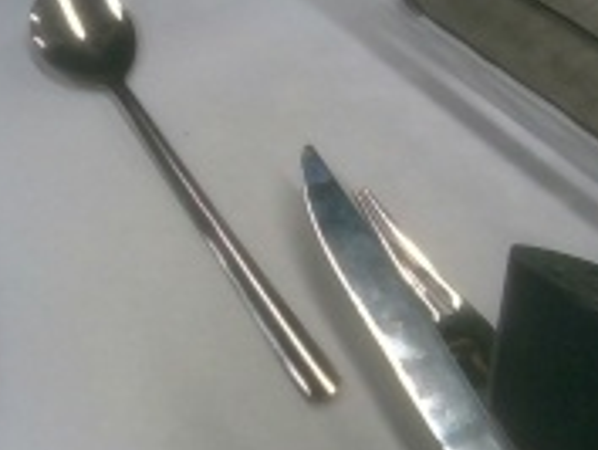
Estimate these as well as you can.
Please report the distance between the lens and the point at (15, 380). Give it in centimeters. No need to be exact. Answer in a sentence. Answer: The range from the camera to the point at (15, 380) is 19 cm.
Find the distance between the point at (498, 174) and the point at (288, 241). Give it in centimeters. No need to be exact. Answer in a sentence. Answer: Measured point to point, the point at (498, 174) and the point at (288, 241) are 7 cm apart.
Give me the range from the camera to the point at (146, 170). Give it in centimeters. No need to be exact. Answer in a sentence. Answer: In this image, the depth of the point at (146, 170) is roughly 23 cm.
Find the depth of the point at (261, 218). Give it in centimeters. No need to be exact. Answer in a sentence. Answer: The range from the camera to the point at (261, 218) is 22 cm.
